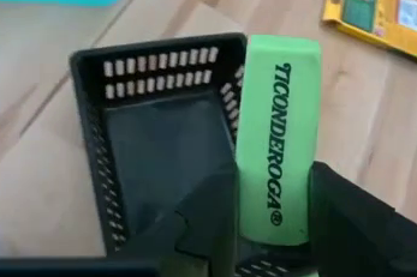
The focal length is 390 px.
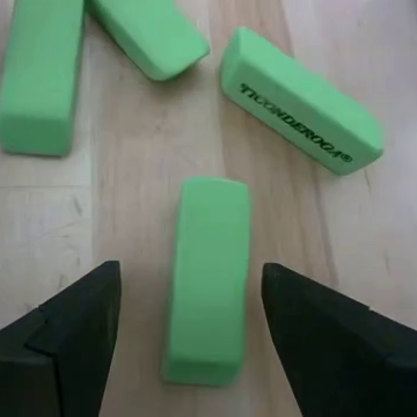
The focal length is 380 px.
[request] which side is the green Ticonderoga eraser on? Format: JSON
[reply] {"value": "right"}
